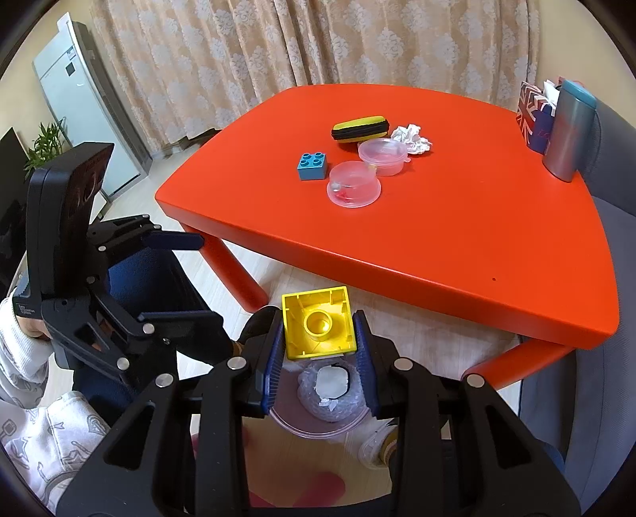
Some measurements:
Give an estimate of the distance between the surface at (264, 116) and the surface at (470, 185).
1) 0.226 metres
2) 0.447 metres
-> 2
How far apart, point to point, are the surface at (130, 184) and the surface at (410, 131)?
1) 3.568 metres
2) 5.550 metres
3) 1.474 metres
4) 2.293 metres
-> 4
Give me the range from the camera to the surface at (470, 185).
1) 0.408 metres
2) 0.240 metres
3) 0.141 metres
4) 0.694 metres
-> 2
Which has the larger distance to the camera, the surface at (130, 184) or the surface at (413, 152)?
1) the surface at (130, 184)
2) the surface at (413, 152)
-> 1
